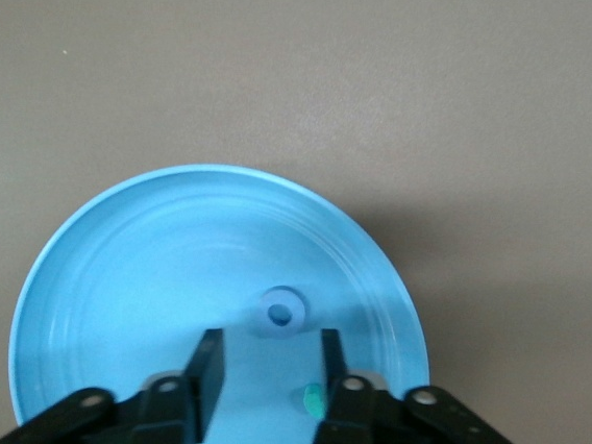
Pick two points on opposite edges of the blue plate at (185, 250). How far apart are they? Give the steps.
Physical size ≈ 18.1 cm
Edges: (18, 304), (412, 304)
Size in pixels = 412 − 18 = 394 px
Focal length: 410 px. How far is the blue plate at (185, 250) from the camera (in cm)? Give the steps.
Depth = focal length × physical size / size in pixels = 410 × 18.1 / 394 = 18.8 cm
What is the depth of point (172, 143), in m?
0.20
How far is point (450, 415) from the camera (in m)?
0.10
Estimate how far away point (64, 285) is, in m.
0.20
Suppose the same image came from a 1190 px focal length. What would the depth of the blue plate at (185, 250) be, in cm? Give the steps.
Depth = focal length × physical size / size in pixels = 1190 × 18.1 / 394 = 54.7 cm
